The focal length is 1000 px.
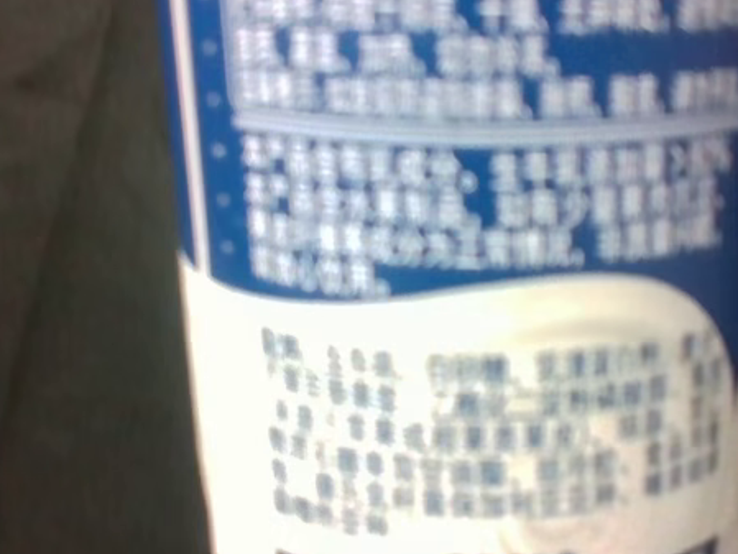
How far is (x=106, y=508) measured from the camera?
24.7cm

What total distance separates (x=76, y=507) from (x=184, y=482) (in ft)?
0.09

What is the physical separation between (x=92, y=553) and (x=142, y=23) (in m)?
0.13

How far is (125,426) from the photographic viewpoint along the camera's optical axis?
0.25 m

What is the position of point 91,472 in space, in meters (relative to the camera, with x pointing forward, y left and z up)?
(0.248, 0.067, -0.048)

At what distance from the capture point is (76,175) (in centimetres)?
25.3

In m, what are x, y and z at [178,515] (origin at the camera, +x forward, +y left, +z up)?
(0.243, 0.046, -0.057)

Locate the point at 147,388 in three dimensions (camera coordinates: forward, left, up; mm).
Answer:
(246, 54, -27)

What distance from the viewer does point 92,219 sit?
0.25 meters

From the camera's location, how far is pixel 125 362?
24.7 cm

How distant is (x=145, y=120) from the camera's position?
24.9 centimetres

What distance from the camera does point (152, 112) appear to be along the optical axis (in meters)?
0.25

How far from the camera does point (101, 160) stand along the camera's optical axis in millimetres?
252

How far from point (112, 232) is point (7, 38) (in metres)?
0.06

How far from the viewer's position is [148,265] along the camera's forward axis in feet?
0.81
